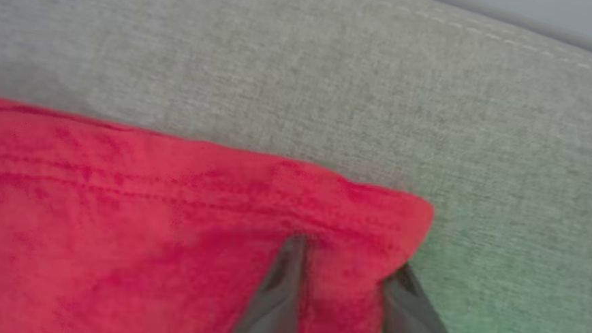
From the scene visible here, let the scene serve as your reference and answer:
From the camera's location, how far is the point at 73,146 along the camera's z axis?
4.48 inches

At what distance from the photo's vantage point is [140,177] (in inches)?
4.35

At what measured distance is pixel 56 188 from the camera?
11.5 cm

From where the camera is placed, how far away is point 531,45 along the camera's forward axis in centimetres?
11.3

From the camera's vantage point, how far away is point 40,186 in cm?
11.5
